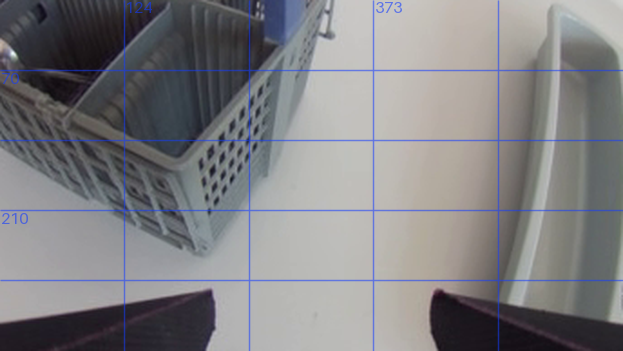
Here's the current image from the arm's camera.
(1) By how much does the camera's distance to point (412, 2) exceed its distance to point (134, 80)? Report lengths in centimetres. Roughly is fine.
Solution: About 19 cm
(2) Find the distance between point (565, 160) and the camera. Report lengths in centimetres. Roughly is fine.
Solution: About 31 cm
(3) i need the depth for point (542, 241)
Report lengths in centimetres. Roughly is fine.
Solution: About 27 cm
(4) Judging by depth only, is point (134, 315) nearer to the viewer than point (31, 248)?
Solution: Yes
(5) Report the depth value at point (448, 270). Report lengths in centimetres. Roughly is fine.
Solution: About 25 cm
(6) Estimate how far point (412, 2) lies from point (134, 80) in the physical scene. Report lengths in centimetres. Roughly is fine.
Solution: About 29 cm
